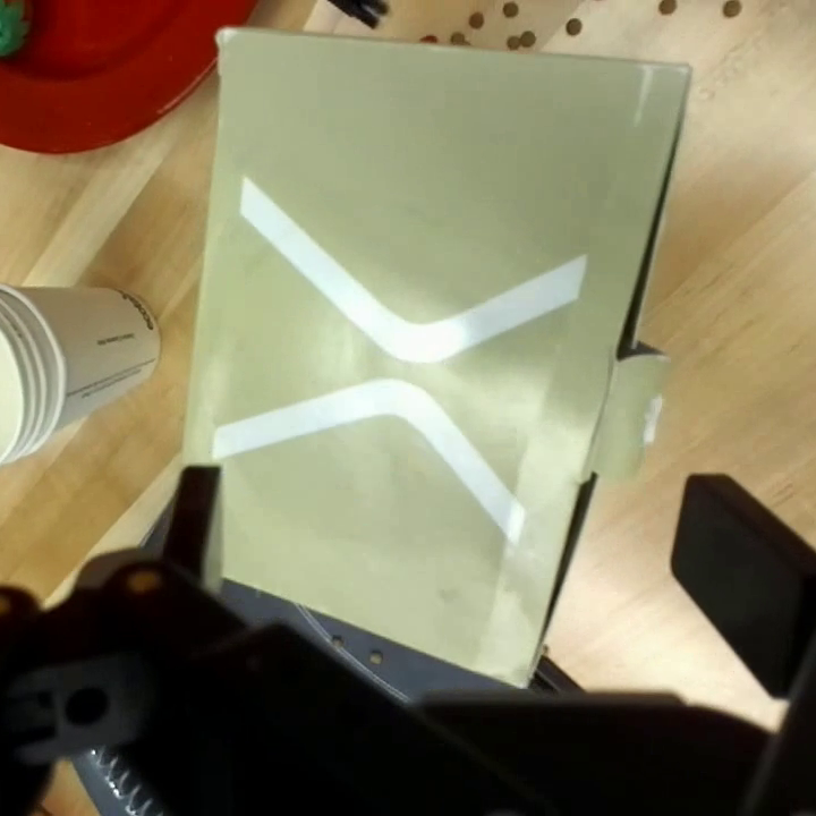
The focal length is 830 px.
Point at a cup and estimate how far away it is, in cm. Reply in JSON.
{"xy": [9, 358], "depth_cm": 33.2}
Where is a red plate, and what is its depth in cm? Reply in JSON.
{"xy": [115, 58], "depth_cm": 40.1}
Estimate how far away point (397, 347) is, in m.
0.209
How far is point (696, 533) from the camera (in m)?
0.152
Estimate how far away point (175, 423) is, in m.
0.444
